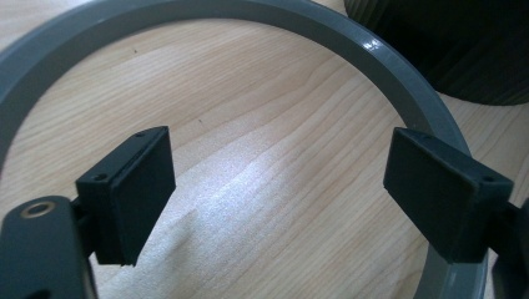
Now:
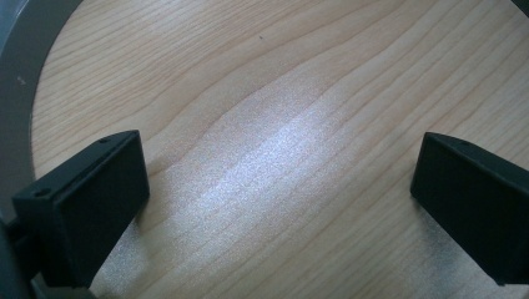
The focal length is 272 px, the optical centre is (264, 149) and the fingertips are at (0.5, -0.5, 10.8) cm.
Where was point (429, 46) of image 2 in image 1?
[327, 128]
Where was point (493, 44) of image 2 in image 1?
[370, 126]
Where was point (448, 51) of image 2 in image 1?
[340, 132]
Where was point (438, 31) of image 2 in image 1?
[333, 116]
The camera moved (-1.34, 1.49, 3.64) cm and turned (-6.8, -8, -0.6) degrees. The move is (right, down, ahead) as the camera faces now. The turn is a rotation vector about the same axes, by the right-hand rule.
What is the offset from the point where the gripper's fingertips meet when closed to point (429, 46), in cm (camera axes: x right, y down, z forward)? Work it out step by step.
Match in image 1: (327, 128)
Lens distortion: small
With the camera's turn undone = (327, 128) rotated by (6.8, 8, 0.6) degrees = (371, 94)
Disparity in x = 371 - 429 = -58 px
Pixels from centre = 371 - 264 = 107 px
Depth = (focal length * move right - pixels from centre * move ahead) / disparity = (272 * (-1.34) - 107 * 3.64) / (-58) = (-364.48 - 389.48) / (-58) = -753.96 / (-58) = 13.0 cm
Right of the camera = (x - centre x) * depth / focal length = (429 - 264) * 13.0 / 272 = 7.9 cm
Down from the camera = (y - centre y) * depth / focal length = (46 - 149) * 13.0 / 272 = -4.9 cm
From the fingertips = (right, down, depth) - fingertips = (7.9, -4.9, 13.0) - (0.5, -0.5, 10.8) = (7.4, -4.4, 2.2) cm
Between the fingers? no
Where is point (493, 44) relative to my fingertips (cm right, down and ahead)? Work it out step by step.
Match in image 1: (370, 126)
Lens distortion: small
With the camera's turn undone = (370, 126) rotated by (6.8, 8, 0.6) degrees = (419, 92)
Disparity in x = 419 - 493 = -74 px
Pixels from centre = 419 - 264 = 155 px
Depth = (focal length * move right - pixels from centre * move ahead) / disparity = (272 * (-1.34) - 155 * 3.64) / (-74) = (-364.48 - 564.2) / (-74) = -928.68 / (-74) = 12.5 cm
Right of the camera: about 10.7 cm
Down from the camera: about -4.9 cm
From the fingertips = (right, down, depth) - fingertips = (10.7, -4.9, 12.5) - (0.5, -0.5, 10.8) = (10.2, -4.4, 1.7) cm
Between the fingers? no
